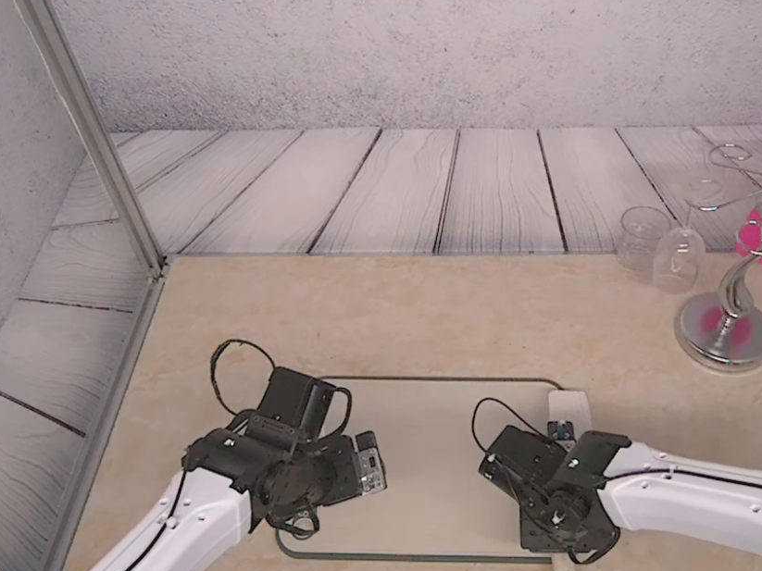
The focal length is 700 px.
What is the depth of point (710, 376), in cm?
107.6
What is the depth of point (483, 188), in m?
1.16
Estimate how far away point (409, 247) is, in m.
1.27
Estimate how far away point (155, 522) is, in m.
0.52
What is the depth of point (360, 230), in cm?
123.3
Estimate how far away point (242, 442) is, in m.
0.61
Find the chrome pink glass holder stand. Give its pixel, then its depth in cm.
(714, 332), 111.8 cm
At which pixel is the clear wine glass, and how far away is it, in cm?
(679, 254), 103.2 cm
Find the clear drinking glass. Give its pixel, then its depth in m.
(638, 226), 1.219 m
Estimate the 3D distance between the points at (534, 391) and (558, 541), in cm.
31.7
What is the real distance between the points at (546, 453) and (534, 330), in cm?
45.0
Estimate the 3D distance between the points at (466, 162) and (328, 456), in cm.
56.6
